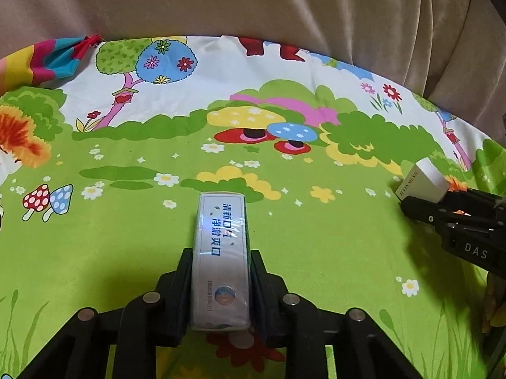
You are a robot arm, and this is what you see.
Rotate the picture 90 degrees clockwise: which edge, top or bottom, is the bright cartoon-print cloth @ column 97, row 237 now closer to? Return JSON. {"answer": "top"}
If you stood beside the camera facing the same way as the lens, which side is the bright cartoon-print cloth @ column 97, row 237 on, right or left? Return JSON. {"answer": "left"}
